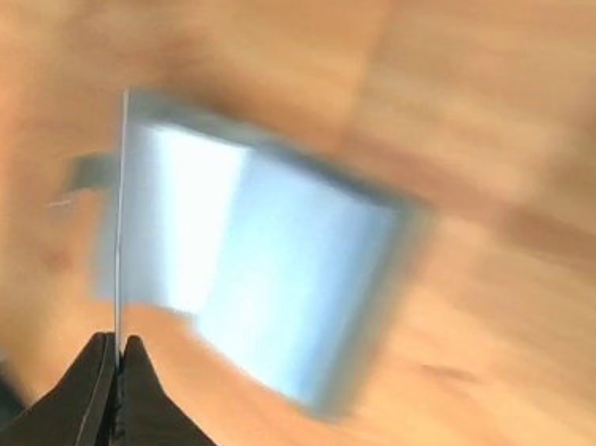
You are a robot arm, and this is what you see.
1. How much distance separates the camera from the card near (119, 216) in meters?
About 0.341 m.
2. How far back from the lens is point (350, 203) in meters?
Roughly 0.273 m.
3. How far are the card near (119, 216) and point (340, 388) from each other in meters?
The distance is about 0.138 m.
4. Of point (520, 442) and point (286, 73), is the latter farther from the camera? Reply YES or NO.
YES
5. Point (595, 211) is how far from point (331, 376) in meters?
roughly 0.116 m
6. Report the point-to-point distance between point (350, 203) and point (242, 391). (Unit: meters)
approx 0.117 m
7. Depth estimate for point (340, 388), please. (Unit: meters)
Roughly 0.294 m from the viewpoint.
